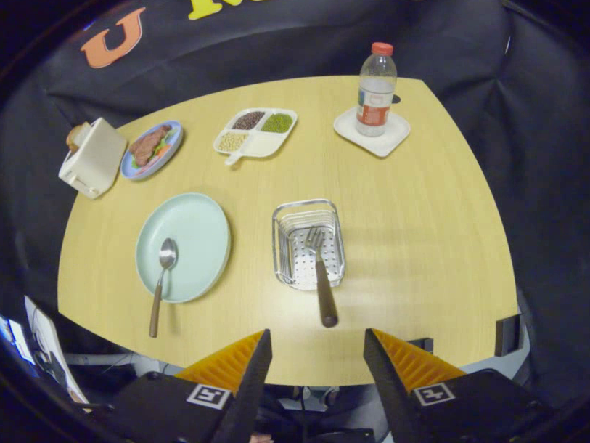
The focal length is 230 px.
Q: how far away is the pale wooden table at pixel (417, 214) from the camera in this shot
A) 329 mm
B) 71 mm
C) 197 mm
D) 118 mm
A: A
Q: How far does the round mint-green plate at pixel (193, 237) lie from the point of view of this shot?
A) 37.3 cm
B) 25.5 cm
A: A
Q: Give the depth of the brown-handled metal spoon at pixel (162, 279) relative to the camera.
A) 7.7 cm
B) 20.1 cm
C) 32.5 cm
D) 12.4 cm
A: C
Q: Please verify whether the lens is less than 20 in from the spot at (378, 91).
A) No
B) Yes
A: B
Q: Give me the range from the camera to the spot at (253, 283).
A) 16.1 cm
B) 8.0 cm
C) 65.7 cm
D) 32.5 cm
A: D
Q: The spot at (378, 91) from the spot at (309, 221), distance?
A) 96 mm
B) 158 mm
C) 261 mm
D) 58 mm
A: C
